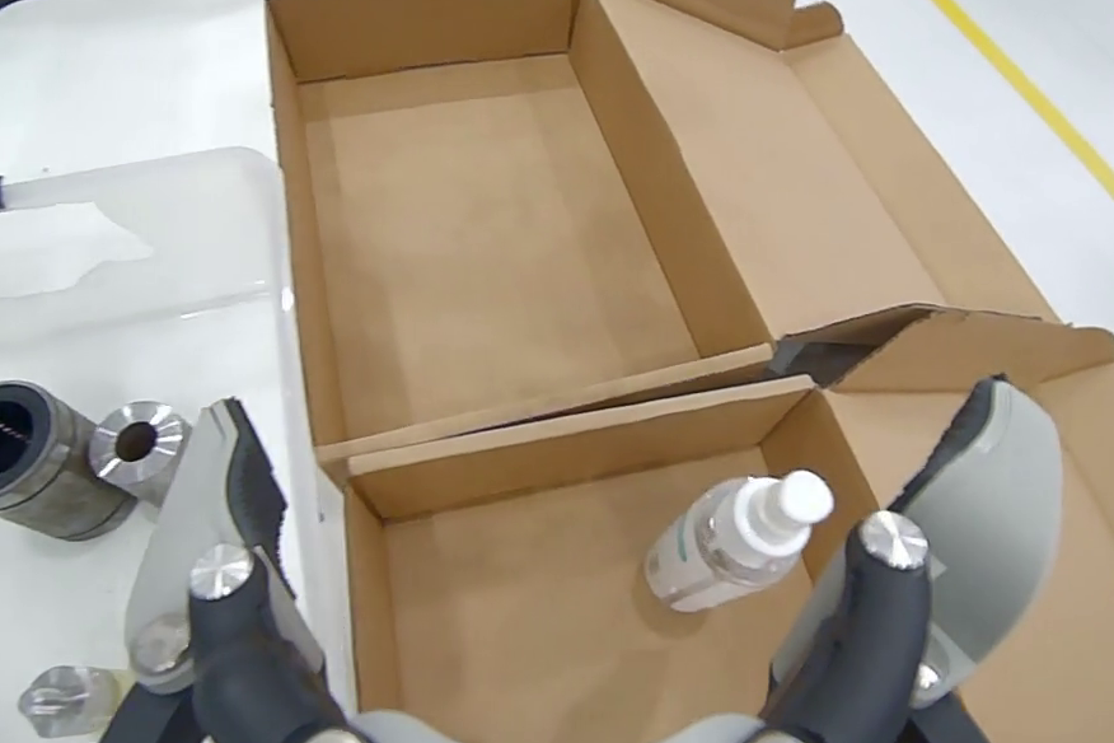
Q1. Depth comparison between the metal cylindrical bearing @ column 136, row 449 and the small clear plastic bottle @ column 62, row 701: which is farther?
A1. The metal cylindrical bearing

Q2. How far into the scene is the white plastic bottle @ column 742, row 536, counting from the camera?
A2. 19.7 centimetres

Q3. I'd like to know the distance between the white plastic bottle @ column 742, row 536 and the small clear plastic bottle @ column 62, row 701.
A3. 25.3 centimetres

